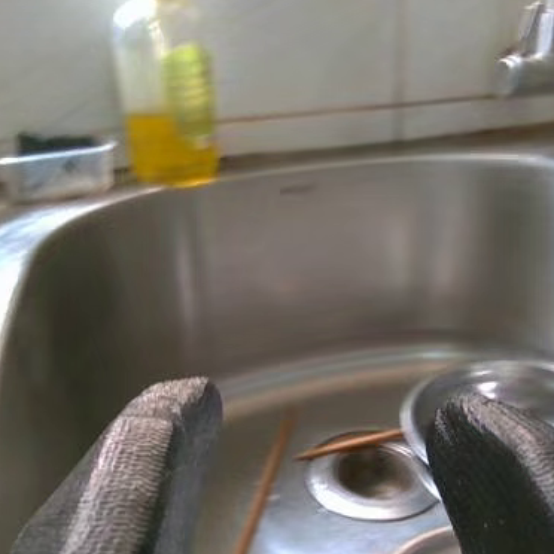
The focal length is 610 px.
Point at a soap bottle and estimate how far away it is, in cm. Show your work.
Pixel: (163, 61)
Endpoints: (121, 94), (211, 81)
Size in pixels = √((211 − 121)² + (94 − 81)²) = 91 px
Actual size ≈ 6.9 cm
Distance from the camera = focal length × actual size ÷ size in pixels = 610 × 6.9 ÷ 91 = 46.3 cm
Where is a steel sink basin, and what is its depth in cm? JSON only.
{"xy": [317, 288], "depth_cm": 54.9}
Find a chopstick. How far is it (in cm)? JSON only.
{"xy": [285, 431], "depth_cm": 51.4}
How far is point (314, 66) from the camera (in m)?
0.534
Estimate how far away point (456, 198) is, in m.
0.531
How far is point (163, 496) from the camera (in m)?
0.066
